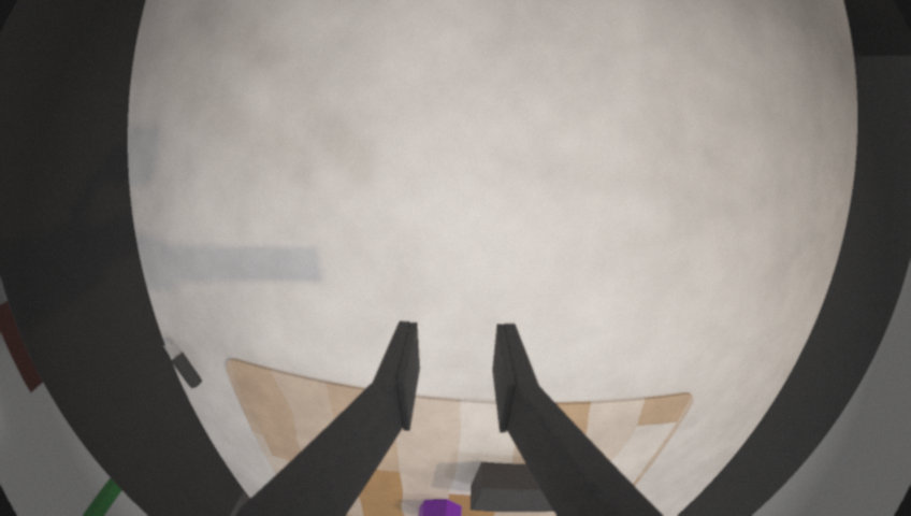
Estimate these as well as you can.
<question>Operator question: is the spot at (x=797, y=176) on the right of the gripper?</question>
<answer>yes</answer>
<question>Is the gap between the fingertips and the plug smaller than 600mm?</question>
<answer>yes</answer>
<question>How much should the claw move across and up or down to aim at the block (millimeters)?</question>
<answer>38mm right and 171mm down</answer>
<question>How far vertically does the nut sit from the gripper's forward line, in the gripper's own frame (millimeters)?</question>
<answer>243mm down</answer>
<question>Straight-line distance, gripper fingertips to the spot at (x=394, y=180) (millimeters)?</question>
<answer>92mm</answer>
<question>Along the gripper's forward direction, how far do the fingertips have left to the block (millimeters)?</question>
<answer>36mm</answer>
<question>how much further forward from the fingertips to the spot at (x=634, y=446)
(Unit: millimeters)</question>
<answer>60mm</answer>
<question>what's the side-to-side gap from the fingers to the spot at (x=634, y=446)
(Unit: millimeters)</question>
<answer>157mm right</answer>
